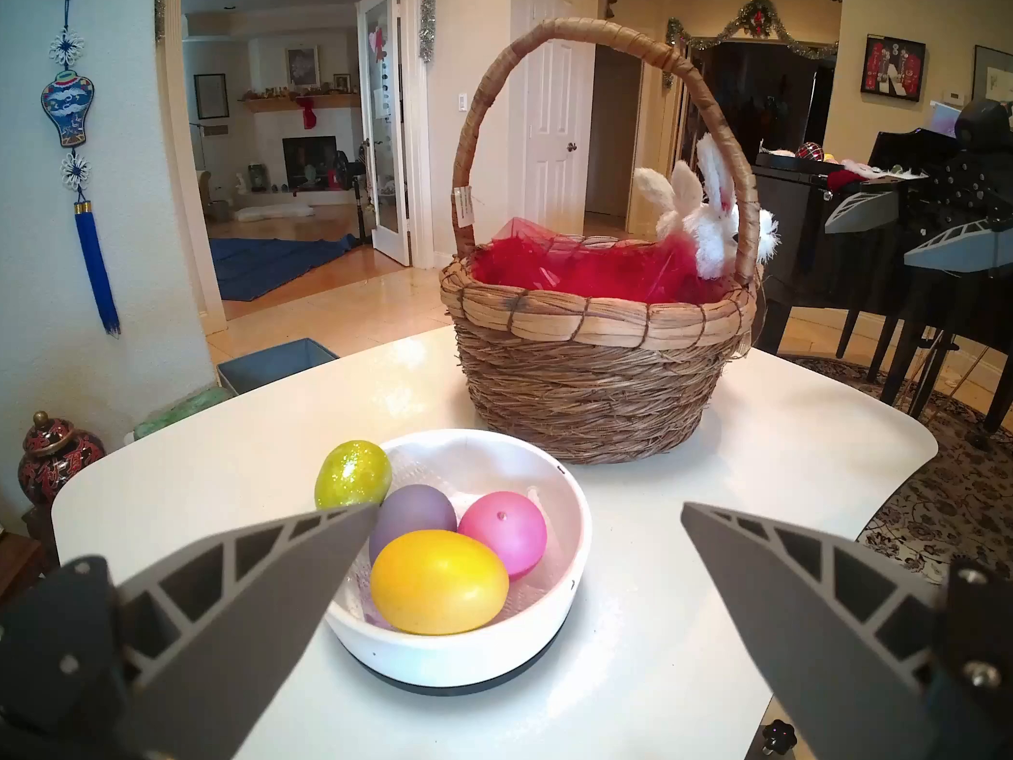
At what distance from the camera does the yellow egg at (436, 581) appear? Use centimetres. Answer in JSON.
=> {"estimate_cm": 17}
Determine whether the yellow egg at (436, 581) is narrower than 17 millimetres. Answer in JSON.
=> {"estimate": false}
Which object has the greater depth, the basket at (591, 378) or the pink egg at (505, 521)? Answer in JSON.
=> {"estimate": "basket"}
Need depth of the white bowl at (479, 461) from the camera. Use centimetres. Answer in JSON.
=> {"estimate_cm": 28}
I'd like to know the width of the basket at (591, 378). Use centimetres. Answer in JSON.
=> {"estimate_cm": 23}
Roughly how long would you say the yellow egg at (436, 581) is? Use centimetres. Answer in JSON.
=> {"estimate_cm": 5}
